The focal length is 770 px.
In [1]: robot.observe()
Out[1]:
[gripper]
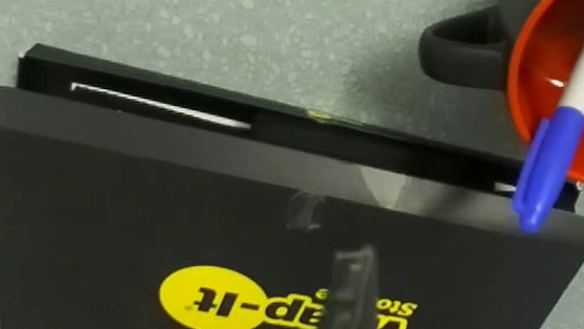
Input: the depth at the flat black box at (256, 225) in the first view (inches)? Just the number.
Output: 13.2
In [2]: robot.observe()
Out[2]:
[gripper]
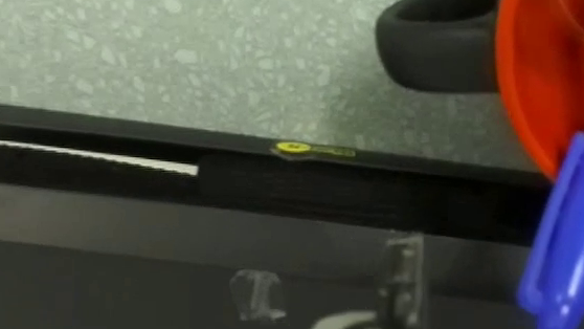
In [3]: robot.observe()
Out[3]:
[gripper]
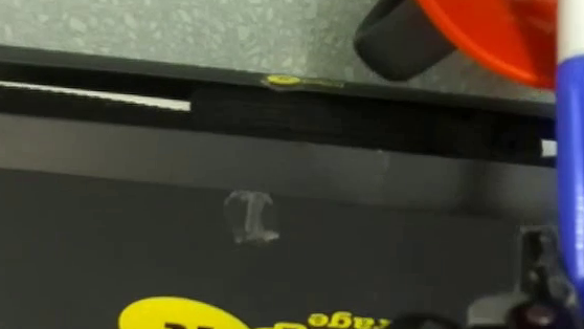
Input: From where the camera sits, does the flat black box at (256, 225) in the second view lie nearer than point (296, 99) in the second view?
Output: Yes.
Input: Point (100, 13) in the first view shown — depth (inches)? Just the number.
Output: 14.2
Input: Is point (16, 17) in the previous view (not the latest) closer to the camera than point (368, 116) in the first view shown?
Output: Yes.
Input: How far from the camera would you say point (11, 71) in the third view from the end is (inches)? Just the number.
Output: 14.8
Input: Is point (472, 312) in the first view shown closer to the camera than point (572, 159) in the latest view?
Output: No.
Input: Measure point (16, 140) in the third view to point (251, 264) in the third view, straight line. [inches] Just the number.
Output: 3.0
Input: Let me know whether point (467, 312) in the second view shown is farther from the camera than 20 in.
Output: No.
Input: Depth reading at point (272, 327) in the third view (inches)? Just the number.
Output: 10.8
